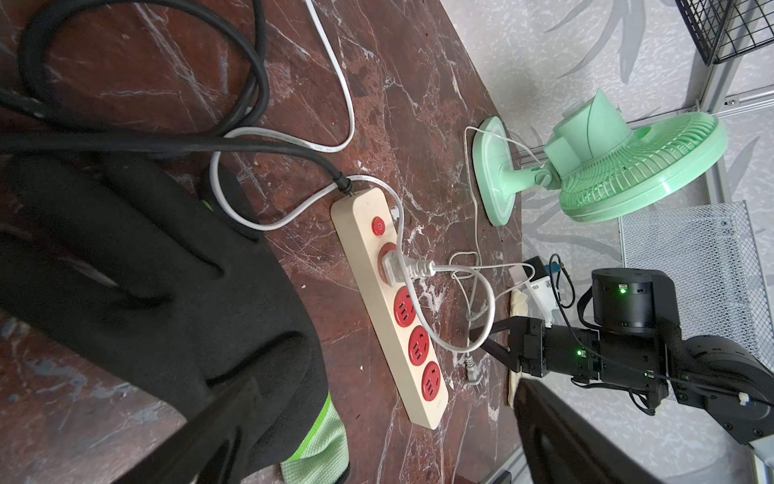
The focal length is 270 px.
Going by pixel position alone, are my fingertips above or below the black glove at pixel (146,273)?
below
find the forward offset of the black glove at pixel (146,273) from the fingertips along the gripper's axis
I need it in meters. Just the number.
0.047
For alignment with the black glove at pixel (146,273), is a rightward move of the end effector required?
no
